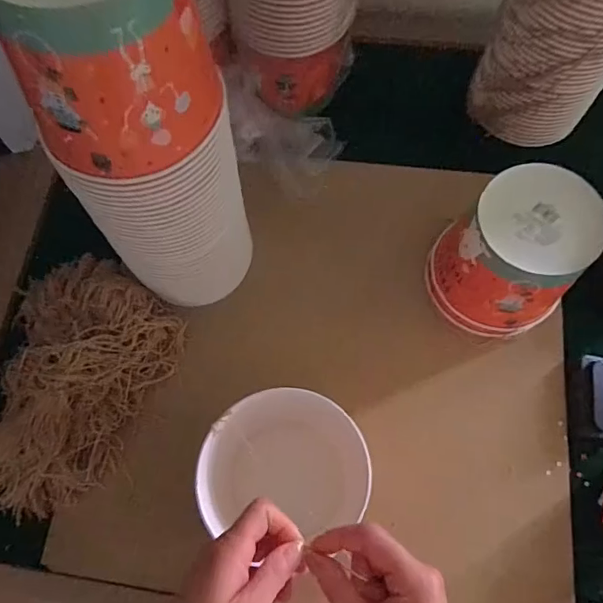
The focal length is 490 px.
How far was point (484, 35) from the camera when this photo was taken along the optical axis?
75.4cm

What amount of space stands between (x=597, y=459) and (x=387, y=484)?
0.24 metres

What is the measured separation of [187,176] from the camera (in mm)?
490

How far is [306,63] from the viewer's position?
27.26 inches

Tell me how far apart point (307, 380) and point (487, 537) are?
284 millimetres

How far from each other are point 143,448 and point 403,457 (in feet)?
1.09

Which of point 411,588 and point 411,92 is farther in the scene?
point 411,92

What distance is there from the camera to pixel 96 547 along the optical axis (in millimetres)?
567

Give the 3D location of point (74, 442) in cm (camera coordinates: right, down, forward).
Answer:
(-26.9, 16.7, 55.9)

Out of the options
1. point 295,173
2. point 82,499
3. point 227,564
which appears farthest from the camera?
point 295,173

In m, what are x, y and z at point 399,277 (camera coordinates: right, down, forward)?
(0.133, -0.032, 0.688)

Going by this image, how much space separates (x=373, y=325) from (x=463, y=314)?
0.12m

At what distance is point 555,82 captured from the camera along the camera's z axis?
0.65 meters

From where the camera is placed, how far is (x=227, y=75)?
0.72 metres

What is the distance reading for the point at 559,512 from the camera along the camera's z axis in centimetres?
55.8

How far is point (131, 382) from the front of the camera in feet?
1.94

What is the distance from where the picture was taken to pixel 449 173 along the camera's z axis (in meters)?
0.67

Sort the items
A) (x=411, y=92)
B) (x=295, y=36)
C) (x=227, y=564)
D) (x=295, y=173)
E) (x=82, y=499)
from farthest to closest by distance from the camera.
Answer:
(x=411, y=92) > (x=295, y=173) > (x=295, y=36) > (x=82, y=499) > (x=227, y=564)

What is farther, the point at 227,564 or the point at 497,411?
the point at 497,411

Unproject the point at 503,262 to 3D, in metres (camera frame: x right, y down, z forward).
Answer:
(0.207, -0.039, 0.521)

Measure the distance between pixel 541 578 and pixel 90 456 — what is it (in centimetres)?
52.5

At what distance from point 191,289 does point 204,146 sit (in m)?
0.19
